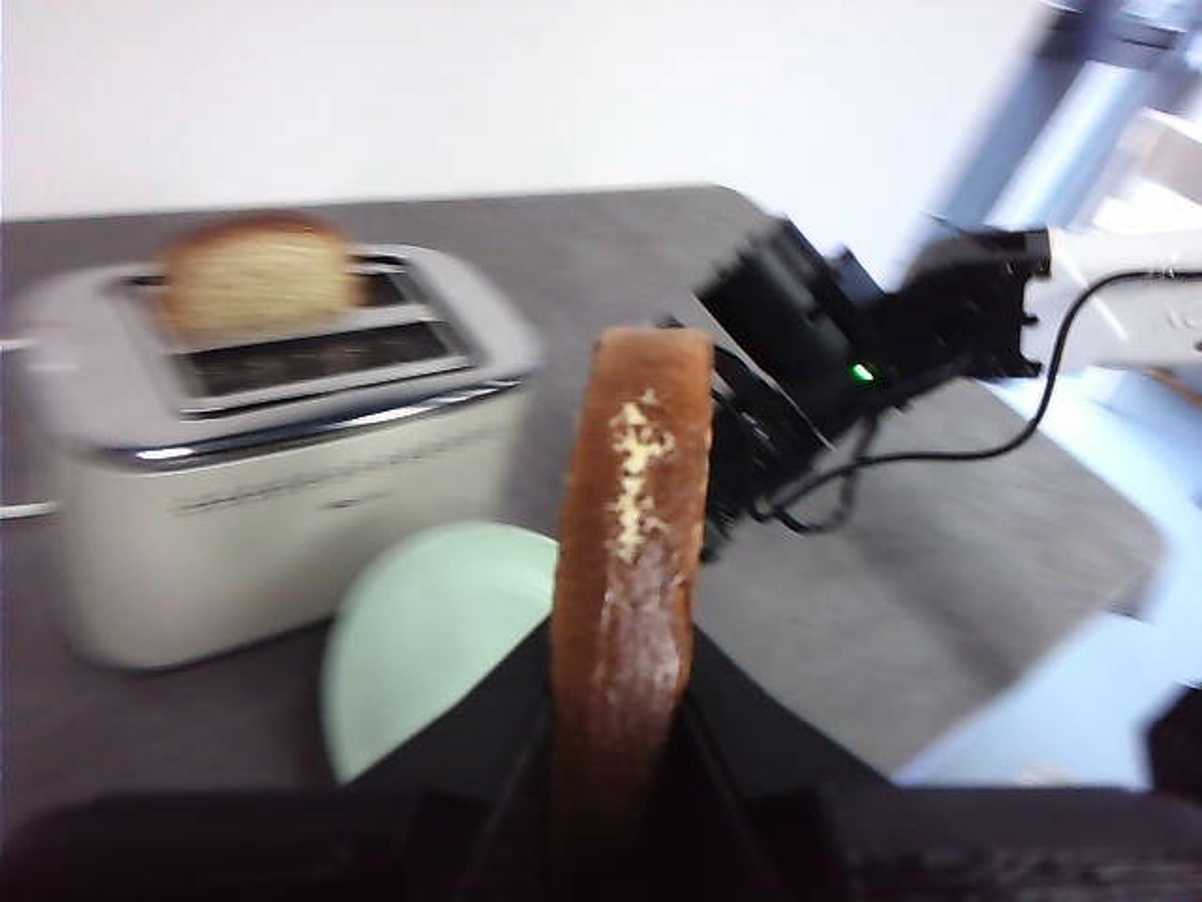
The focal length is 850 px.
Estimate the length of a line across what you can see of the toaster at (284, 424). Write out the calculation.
Actual size ≈ 21.8 cm
Edges: (221, 223), (339, 596)
Size in the image = √((339 - 221)² + (596 - 223)²) = 391 px
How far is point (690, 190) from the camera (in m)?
1.225
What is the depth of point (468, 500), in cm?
53.0
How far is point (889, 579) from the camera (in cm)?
72.2
